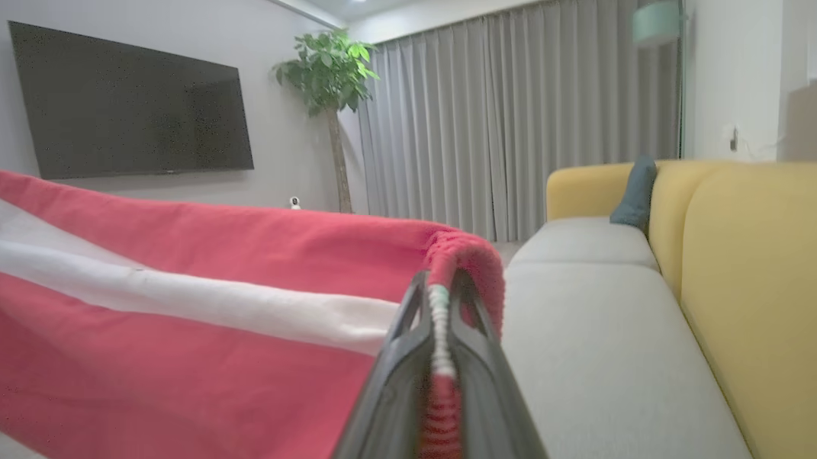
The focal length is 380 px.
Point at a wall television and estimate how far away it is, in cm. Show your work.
Location: (128, 102)
Endpoints: (128, 44), (134, 175)
Size in pixels = sqrt((134 - 128)**2 + (175 - 44)**2) = 131 px
Physical size ~ 71.8 cm
Distance = focal length * physical size / size in pixels = 380 * 71.8 / 131 = 208.3 cm
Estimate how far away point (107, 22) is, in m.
1.94
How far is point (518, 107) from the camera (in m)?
3.35
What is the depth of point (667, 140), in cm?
295.0
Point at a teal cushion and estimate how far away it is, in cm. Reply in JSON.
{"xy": [635, 190], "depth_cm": 200.0}
